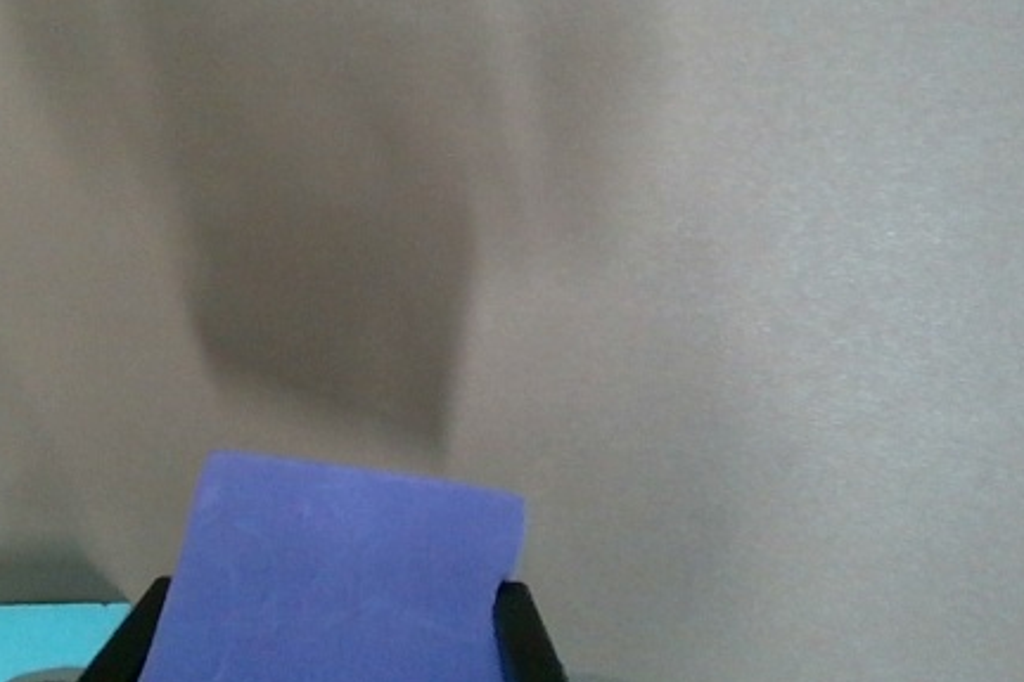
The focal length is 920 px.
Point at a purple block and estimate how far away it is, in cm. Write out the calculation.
Pixel: (325, 642)
Edges: (169, 598), (495, 650)
Span in the image = √((495 - 169)² + (650 - 598)²) = 330 px
Real span ≈ 4.9 cm
Depth = focal length × real span / span in the image = 920 × 4.9 / 330 = 13.7 cm
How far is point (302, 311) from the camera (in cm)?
23.2
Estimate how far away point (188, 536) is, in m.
0.15
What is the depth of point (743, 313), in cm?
20.5
